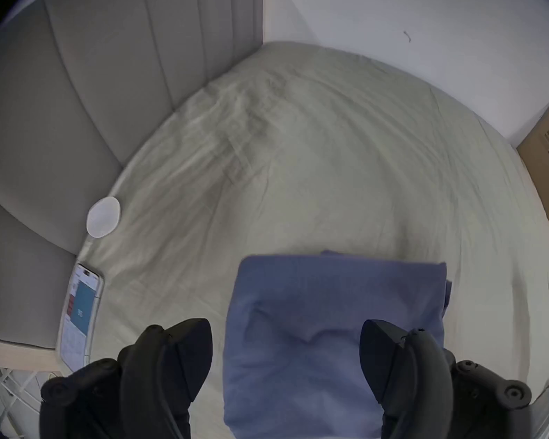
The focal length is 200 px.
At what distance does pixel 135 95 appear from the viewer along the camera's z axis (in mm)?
247

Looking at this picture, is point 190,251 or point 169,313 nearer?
point 169,313

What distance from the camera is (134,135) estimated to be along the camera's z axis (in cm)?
28.2

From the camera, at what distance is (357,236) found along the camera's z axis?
0.737 ft

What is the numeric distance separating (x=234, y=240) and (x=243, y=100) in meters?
0.300

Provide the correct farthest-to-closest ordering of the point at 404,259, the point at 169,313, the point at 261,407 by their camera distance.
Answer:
1. the point at 404,259
2. the point at 169,313
3. the point at 261,407

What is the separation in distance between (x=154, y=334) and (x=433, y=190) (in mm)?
392

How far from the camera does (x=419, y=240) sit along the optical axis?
0.729 ft

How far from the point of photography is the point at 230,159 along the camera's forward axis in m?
0.276

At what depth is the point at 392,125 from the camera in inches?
13.23

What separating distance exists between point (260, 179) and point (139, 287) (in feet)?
0.674

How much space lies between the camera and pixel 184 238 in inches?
8.66

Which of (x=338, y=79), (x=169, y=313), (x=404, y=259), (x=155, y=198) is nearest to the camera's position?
(x=169, y=313)

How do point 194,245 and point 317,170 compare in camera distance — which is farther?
point 317,170

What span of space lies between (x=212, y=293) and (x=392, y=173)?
0.305 m

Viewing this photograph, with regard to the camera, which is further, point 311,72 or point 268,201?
point 311,72

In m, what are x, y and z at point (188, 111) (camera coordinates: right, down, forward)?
(-0.176, -0.221, 0.345)

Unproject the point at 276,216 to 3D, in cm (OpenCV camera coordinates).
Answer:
(0.2, -0.3, 23.5)

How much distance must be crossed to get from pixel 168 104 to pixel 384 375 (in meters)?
0.500

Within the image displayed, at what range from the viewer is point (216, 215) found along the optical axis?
0.235 meters

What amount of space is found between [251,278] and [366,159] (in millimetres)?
246

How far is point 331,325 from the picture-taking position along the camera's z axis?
0.165 metres

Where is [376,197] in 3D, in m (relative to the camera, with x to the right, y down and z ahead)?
(0.141, -0.033, 0.251)
